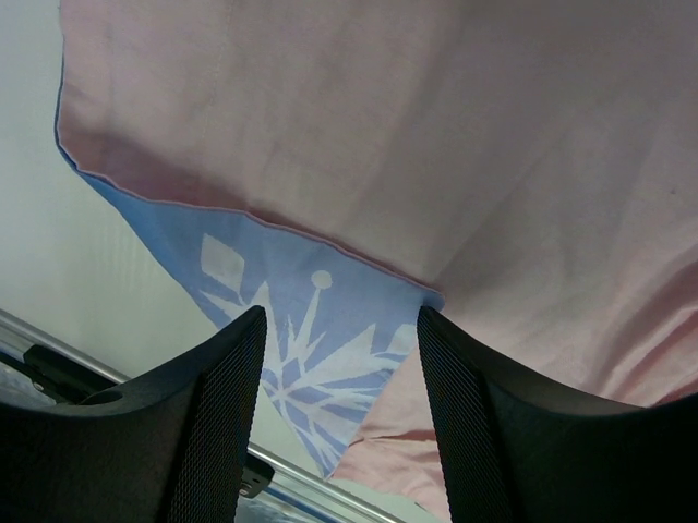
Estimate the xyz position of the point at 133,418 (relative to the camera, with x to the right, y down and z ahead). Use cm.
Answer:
(-2.9, 2.1, 5.7)

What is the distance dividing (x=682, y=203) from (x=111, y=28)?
151 millimetres

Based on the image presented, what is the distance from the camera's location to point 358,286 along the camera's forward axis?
0.146 metres

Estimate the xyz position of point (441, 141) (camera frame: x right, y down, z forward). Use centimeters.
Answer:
(2.2, -3.0, 10.5)

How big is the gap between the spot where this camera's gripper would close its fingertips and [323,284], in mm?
12

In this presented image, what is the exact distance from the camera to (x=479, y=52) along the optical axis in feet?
0.297

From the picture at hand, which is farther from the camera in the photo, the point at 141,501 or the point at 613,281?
the point at 613,281

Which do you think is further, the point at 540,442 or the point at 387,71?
the point at 387,71

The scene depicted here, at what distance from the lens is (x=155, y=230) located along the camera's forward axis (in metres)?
0.147

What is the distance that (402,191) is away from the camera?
118 mm

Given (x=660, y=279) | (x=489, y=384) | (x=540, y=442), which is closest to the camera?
(x=540, y=442)

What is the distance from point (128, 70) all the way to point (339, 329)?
11.0 centimetres

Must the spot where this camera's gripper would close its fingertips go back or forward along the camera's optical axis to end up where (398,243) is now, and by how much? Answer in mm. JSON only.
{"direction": "back", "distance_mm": 20}

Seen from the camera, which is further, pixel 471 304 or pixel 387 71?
pixel 471 304

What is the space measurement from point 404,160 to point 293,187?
3.5 centimetres

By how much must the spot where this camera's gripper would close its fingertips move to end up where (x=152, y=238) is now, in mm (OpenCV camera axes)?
(-67, -27, 1)

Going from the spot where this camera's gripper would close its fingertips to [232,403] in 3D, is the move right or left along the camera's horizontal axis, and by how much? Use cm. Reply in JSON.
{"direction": "left", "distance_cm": 2.5}

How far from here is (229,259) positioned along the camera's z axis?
15.3cm

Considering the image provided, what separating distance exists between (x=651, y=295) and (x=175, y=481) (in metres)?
0.119

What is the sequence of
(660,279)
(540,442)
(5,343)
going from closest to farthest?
(540,442) < (660,279) < (5,343)

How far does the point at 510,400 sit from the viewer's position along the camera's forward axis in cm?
7.1

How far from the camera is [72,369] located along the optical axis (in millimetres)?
308

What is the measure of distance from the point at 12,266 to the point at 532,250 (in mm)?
270

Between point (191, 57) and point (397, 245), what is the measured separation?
77mm

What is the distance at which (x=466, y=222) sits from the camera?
11.7 centimetres

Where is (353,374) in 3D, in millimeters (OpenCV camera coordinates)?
(2, 46, 180)

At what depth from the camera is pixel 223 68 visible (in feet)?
0.370
